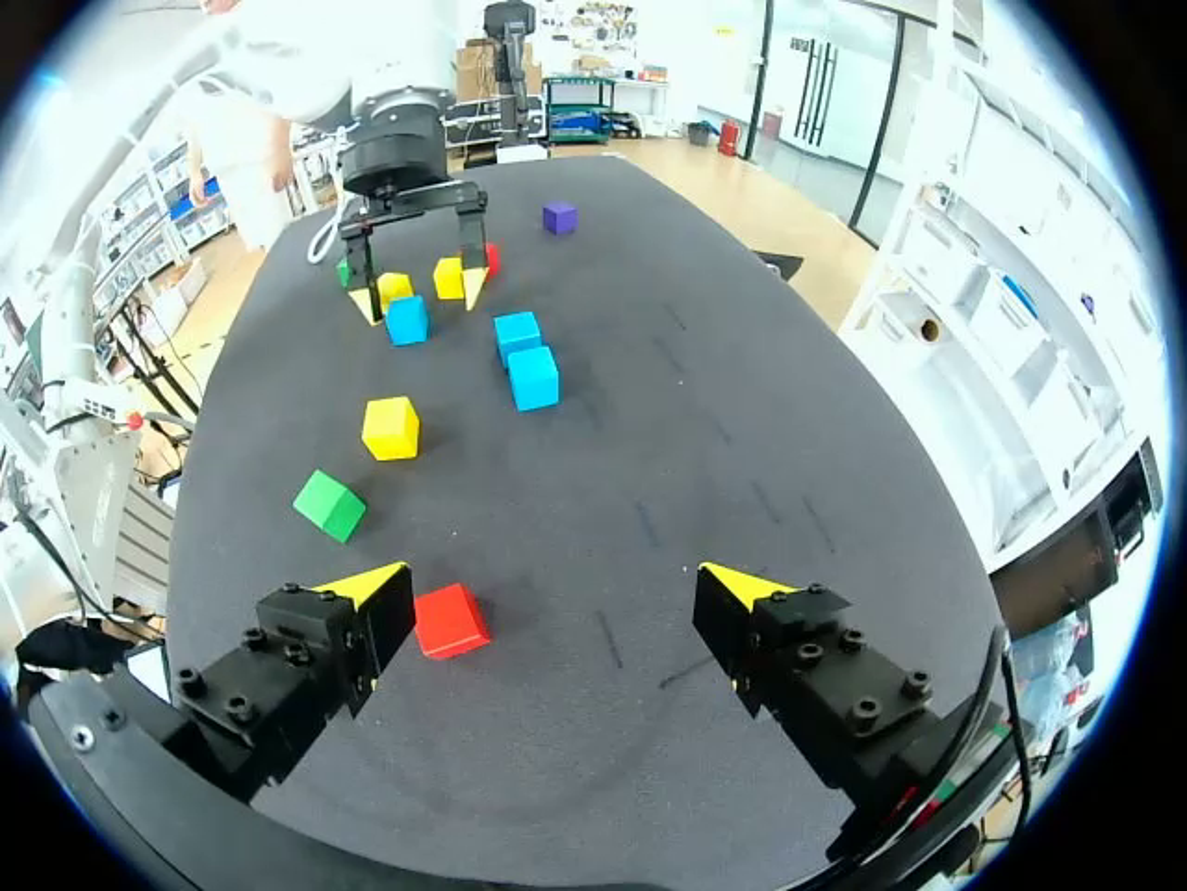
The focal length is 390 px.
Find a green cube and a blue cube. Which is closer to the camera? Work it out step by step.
Green cube: at (323, 502), depth ≈ 19.8 cm
Blue cube: at (533, 372), depth ≈ 25.8 cm
Compare the depths: 19.8 < 25.8
Closer: green cube
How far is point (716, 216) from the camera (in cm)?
226.2
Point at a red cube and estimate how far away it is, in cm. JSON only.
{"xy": [451, 630], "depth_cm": 16.3}
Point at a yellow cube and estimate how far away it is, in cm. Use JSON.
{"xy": [390, 426], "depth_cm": 23.1}
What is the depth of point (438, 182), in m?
0.261
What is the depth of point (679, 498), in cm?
23.9
